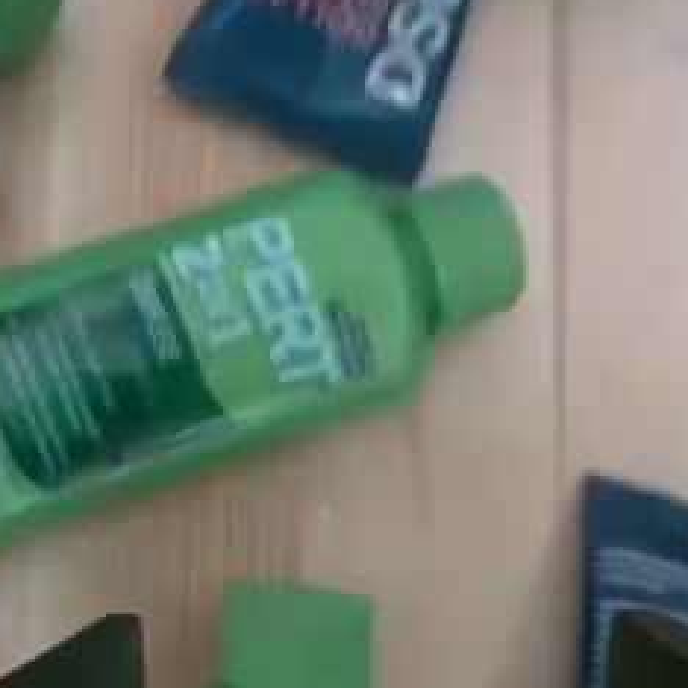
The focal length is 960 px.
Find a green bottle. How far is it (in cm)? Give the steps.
Position in the image: (69, 380)
Edge pixels: (156, 228), (231, 454)
Span in the image = √((231 - 156)² + (454 - 228)²) = 238 px
Actual span ≈ 3.4 cm
Distance from the camera = focal length × actual span / span in the image = 960 × 3.4 / 238 = 13.7 cm
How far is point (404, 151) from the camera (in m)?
0.161
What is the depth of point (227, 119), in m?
0.164
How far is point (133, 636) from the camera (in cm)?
10.2
